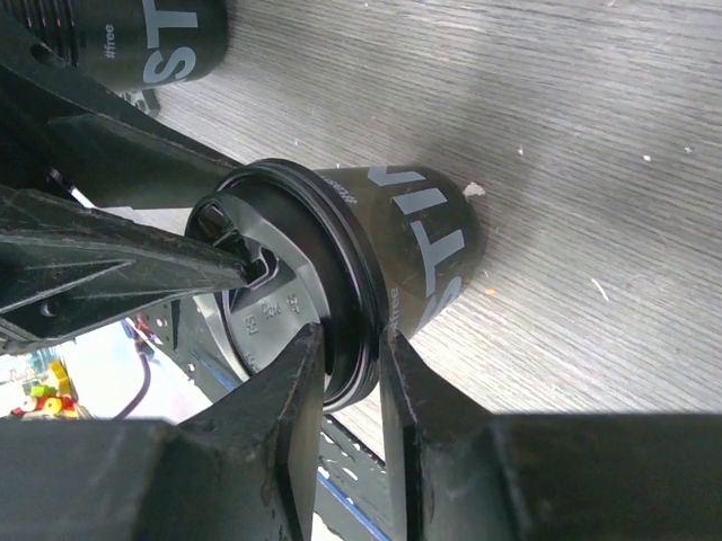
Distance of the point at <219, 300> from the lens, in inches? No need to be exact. 7 in.
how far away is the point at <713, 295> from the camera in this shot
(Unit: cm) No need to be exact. 16 cm.
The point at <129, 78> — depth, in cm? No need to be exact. 26 cm.
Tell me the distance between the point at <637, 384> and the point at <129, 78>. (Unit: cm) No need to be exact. 28 cm.
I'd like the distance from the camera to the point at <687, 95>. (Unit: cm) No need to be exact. 15 cm.
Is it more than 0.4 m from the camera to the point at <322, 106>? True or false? False.
